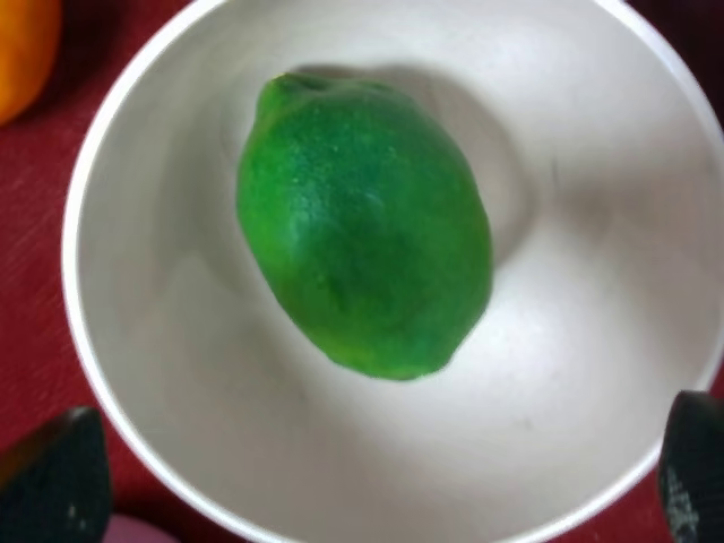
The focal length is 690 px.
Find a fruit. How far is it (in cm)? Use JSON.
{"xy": [364, 221], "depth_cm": 16.2}
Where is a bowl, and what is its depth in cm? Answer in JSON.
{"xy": [588, 284], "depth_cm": 21.2}
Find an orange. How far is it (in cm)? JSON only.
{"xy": [23, 46], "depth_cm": 17.7}
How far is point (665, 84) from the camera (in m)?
0.158
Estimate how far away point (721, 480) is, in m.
0.097
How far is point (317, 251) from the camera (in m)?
0.166
